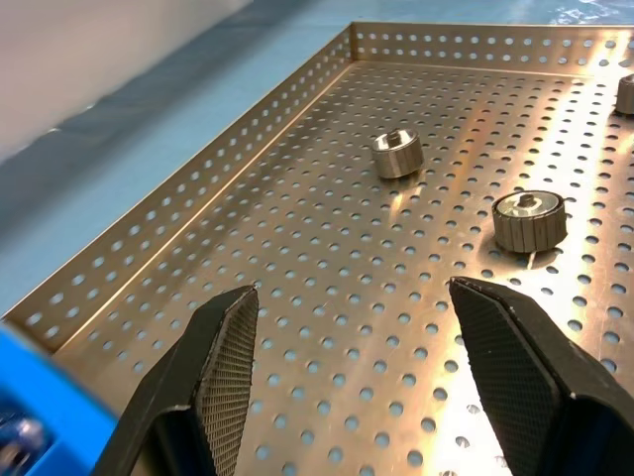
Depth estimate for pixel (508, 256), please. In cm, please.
23.6
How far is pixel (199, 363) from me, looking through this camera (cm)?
6.8
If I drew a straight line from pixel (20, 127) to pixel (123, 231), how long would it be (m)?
0.338
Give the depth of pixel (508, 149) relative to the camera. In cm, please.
30.6
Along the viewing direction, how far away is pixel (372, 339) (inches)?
8.5
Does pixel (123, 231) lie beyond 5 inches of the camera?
Yep
